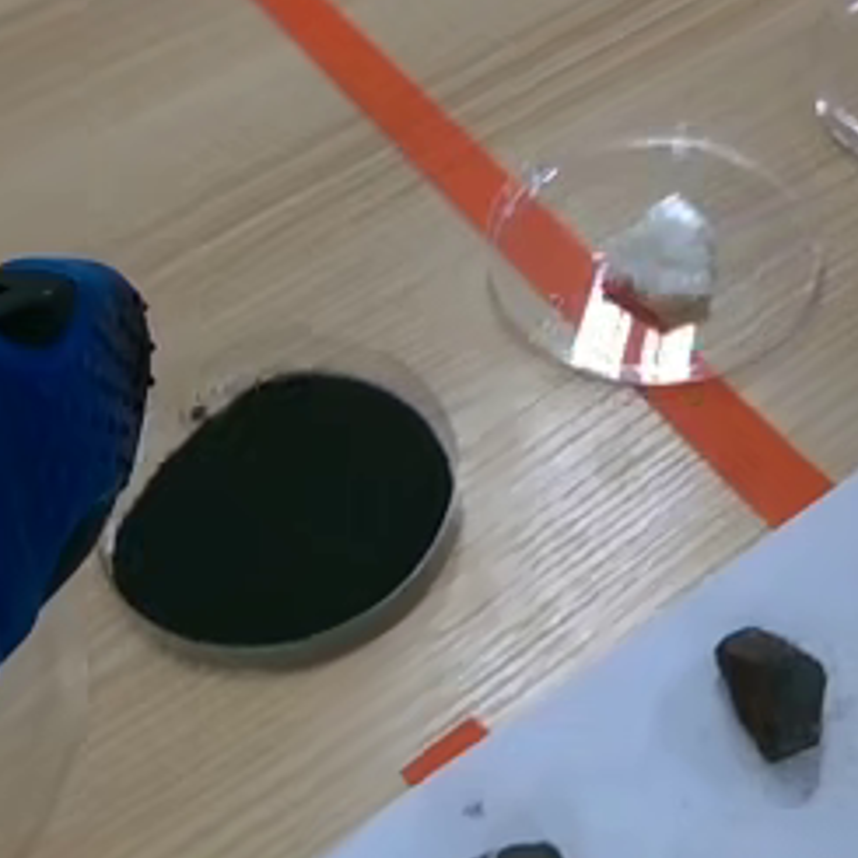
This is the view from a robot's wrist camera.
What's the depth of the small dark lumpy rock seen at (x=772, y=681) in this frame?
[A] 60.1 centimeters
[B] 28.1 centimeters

B

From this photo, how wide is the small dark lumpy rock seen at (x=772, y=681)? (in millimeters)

20 millimeters

